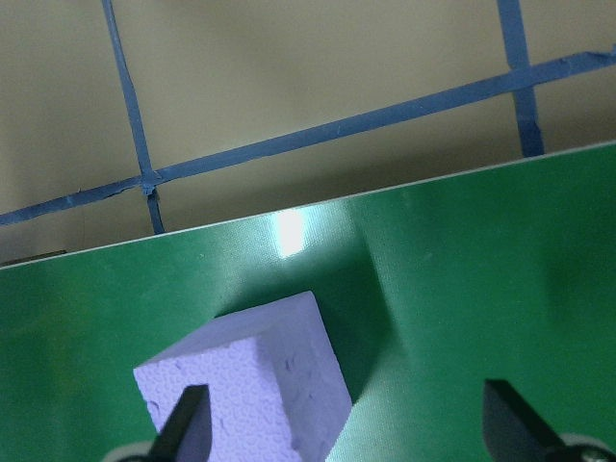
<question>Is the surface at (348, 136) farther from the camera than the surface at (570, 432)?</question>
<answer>yes</answer>
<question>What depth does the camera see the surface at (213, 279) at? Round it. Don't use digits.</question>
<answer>twenty-two centimetres</answer>
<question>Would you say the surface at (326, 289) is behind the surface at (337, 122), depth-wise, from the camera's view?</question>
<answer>no</answer>
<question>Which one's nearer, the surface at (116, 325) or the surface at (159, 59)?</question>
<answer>the surface at (116, 325)</answer>
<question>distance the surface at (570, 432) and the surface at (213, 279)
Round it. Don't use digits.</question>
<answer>seventeen centimetres</answer>
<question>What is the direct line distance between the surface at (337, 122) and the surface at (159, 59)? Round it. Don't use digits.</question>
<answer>thirteen centimetres</answer>
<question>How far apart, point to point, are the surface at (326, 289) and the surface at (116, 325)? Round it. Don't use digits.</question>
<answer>thirteen centimetres</answer>
